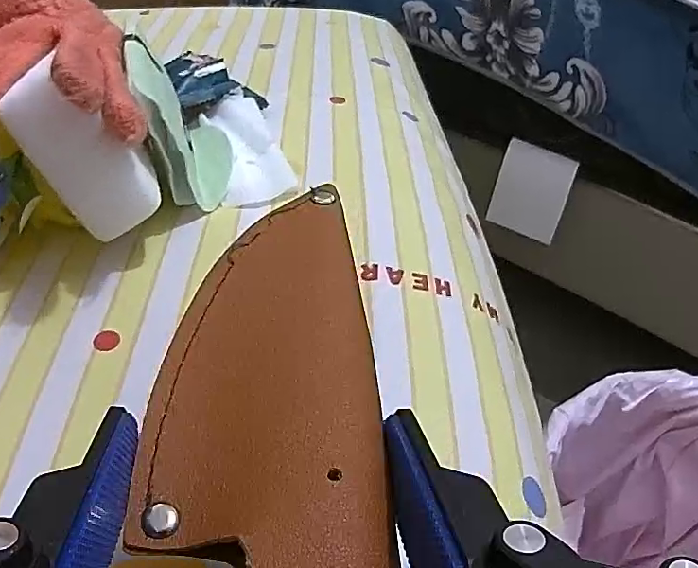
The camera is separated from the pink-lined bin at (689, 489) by 42.6 cm.
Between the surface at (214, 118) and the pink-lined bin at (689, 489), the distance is 47.6 cm.
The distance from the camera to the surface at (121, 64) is 20.3 cm.
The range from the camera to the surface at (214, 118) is 26.8 cm.
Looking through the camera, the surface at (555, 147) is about 58.1 cm away.
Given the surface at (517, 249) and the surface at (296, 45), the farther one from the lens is the surface at (517, 249).
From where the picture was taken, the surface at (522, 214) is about 62.5 cm away.
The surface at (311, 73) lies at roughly 36.6 cm from the camera.
